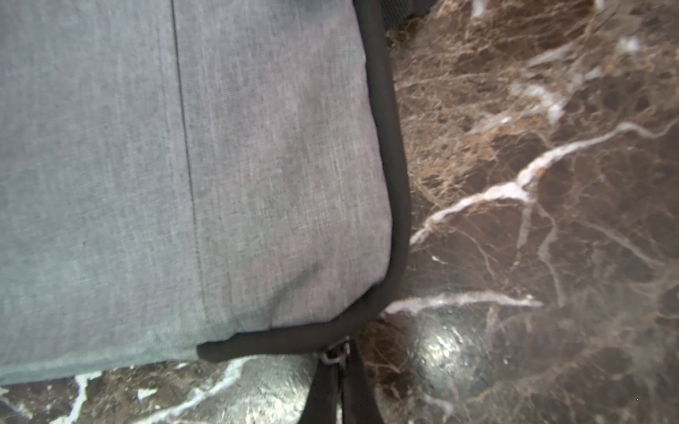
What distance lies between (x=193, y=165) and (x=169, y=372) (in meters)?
0.100

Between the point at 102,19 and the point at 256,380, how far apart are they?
6.07 inches

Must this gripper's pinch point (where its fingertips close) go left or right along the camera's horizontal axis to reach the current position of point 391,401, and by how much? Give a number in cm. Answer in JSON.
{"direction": "right", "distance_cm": 2.4}

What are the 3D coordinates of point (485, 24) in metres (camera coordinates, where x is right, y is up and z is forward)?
(0.072, 0.085, 0.115)

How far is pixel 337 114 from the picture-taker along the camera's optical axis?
0.310 feet

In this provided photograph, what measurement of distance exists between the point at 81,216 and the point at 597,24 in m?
0.231

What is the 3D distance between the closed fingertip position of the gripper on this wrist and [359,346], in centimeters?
1.9

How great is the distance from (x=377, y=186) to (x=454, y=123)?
54 millimetres

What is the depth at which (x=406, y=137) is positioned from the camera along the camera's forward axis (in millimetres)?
115

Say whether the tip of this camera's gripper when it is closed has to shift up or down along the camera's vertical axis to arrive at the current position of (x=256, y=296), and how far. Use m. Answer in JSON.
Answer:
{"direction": "up", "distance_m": 0.022}

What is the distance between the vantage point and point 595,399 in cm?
9.9

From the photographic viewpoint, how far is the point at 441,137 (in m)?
0.113

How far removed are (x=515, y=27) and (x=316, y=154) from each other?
115 millimetres

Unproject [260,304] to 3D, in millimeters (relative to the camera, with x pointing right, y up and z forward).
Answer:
(-28, -31, 86)

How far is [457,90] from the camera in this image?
0.114 m

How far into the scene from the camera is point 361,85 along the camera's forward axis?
9.8 cm

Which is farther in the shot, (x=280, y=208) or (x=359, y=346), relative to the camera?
(x=359, y=346)

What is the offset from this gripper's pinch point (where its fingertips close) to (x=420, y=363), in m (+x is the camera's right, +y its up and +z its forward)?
(0.037, -0.012, 0.012)

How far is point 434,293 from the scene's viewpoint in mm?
108

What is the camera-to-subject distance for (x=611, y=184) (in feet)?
0.344

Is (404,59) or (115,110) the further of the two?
(404,59)

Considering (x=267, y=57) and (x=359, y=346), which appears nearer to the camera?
(x=267, y=57)

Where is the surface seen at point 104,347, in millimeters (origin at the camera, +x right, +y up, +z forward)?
(-81, -44, 83)

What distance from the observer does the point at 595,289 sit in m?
0.102

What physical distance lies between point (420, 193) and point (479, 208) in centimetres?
2.7
